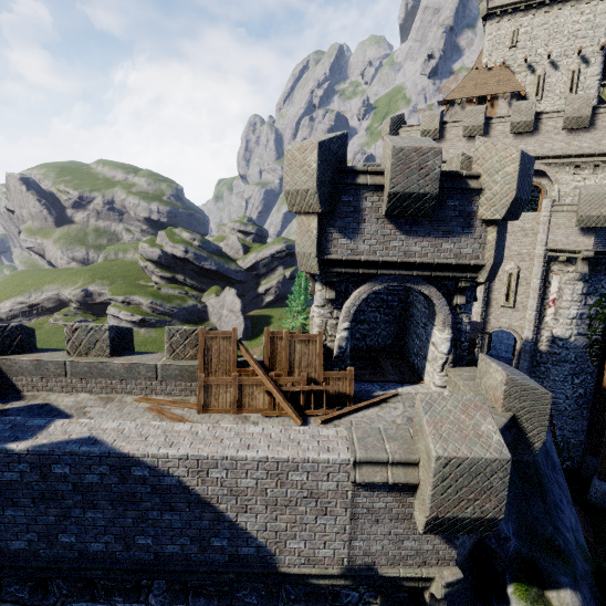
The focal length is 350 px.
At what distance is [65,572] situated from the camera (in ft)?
25.2

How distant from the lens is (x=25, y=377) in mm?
11057

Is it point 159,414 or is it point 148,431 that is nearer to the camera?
point 148,431

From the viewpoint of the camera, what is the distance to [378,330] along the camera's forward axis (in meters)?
15.2

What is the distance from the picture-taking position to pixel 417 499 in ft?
22.6

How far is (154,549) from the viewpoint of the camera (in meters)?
7.37

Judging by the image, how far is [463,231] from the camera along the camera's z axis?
9.85 m

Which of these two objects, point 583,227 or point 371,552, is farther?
point 583,227

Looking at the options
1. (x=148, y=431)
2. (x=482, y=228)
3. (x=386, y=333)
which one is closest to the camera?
(x=148, y=431)

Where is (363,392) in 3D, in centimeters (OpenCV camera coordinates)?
(197, 285, 1152)

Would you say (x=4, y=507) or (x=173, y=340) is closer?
(x=4, y=507)

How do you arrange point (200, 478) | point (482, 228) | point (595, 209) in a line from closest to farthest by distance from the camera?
point (200, 478) < point (482, 228) < point (595, 209)

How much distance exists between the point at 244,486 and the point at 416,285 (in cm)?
696

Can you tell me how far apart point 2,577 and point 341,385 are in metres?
8.70

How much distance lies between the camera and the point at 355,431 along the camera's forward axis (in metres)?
7.55

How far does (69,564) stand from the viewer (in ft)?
24.5

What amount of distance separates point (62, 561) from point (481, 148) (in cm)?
1363

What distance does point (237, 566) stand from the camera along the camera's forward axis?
24.3ft

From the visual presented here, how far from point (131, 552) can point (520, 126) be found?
94.3 ft

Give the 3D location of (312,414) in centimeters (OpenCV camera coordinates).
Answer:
(28, 309, 1009)

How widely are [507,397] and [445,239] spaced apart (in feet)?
14.5

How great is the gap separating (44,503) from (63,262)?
81.7 metres

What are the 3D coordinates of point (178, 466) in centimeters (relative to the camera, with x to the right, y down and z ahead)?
(-233, 305, 694)
